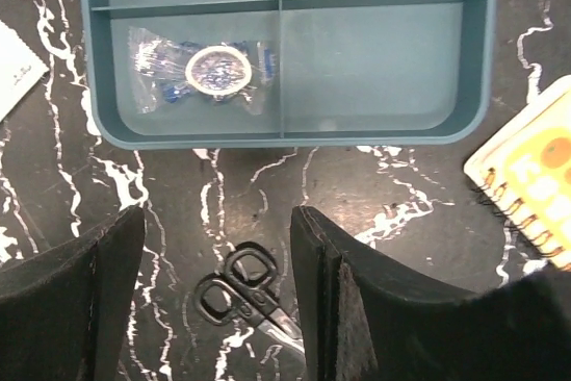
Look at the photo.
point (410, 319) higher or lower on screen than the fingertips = lower
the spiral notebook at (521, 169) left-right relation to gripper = right
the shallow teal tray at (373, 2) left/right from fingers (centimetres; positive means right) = 9
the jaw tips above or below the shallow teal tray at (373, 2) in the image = below
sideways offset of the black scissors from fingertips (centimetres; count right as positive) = 2
